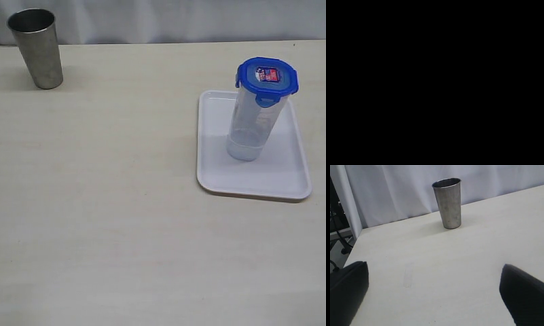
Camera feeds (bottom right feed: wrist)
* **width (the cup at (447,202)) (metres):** 0.073
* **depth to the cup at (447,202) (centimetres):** 49.6
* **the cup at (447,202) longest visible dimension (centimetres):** 16.5
